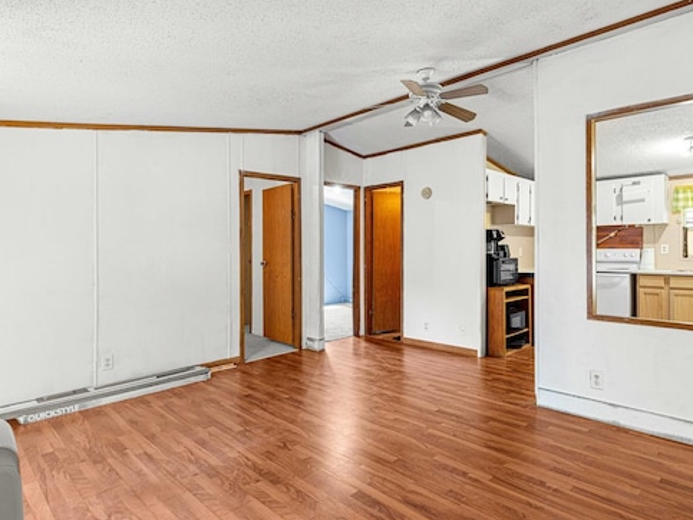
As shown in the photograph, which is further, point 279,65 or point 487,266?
point 487,266

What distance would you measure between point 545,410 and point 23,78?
4226 mm

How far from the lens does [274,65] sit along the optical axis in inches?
121

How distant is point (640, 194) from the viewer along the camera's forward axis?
10.9 feet

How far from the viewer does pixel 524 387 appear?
3810mm

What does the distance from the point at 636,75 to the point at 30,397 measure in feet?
16.5

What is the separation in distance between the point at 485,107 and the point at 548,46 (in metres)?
1.44

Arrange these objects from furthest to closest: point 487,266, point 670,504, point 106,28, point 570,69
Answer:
point 487,266 > point 570,69 > point 106,28 > point 670,504

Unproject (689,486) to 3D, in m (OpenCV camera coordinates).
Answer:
(1.70, 1.12, 2.17)

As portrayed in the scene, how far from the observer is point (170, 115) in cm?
399

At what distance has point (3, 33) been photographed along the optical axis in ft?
7.76

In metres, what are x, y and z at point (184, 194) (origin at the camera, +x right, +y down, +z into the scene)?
(-1.60, -0.65, 4.43)

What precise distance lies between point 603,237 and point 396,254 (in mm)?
3570

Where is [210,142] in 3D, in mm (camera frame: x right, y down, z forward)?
(-1392, -1204, 4577)

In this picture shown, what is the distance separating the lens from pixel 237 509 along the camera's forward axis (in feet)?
6.96

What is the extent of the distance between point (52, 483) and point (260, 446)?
3.54 ft

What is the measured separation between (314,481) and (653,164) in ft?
10.6

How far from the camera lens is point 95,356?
3.98 metres

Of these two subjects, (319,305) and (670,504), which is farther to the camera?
(319,305)

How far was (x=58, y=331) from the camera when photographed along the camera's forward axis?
3.81 meters

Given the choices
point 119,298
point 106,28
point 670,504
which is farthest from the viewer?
point 119,298

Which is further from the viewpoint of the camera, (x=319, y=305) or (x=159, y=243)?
(x=319, y=305)

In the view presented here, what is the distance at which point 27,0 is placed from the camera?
2.08m
